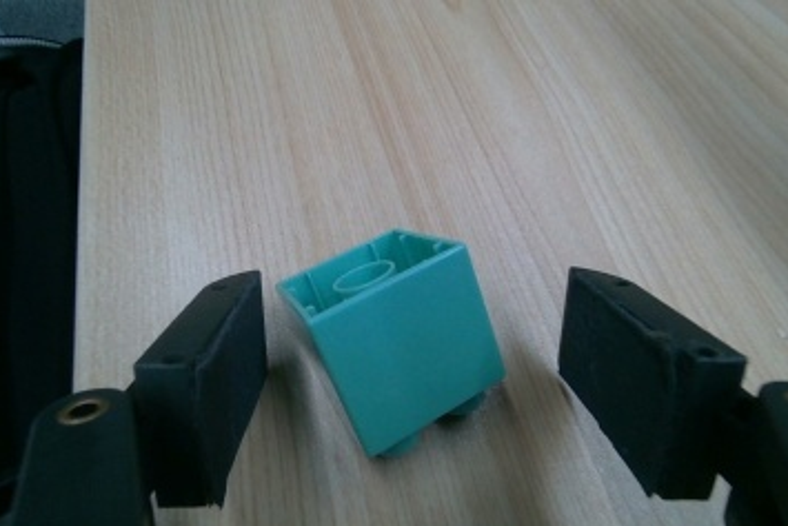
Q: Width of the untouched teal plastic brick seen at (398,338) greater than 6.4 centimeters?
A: No
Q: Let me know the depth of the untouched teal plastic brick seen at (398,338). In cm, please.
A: The depth is 8.6 centimeters.
